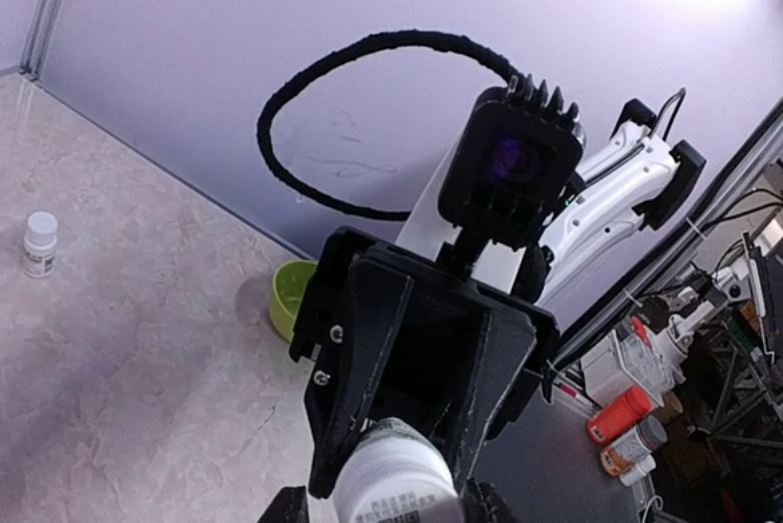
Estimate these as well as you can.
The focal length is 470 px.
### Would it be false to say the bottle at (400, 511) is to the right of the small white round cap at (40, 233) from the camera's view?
no

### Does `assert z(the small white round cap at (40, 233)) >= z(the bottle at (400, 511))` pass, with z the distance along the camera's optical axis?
yes

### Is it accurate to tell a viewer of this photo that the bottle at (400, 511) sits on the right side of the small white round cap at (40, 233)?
yes

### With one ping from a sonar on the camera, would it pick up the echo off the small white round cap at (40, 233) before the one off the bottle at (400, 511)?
no

